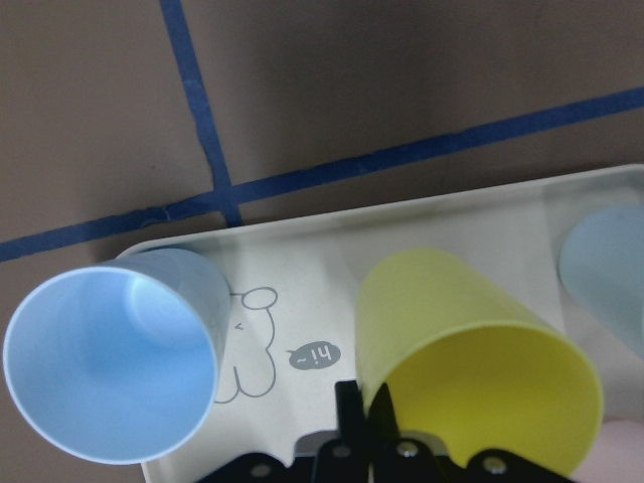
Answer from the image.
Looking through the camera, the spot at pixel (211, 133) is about 23.2 cm away.
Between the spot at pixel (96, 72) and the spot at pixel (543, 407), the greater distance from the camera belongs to the spot at pixel (96, 72).
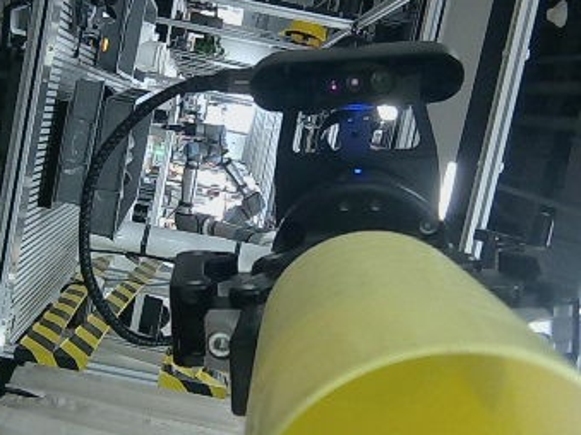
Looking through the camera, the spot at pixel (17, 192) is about 191.6 cm away.
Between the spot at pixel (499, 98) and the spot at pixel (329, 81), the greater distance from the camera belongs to the spot at pixel (499, 98).
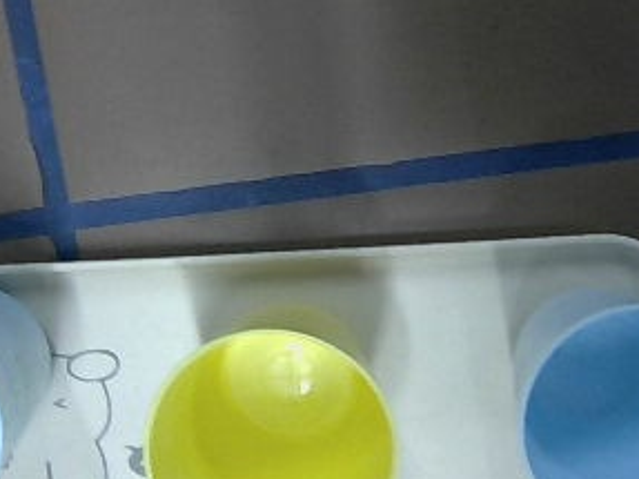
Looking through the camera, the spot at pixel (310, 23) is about 37.8 cm away.
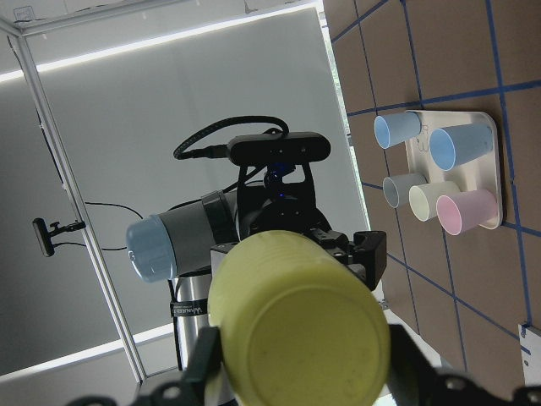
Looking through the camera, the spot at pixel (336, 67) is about 128.8 cm away.
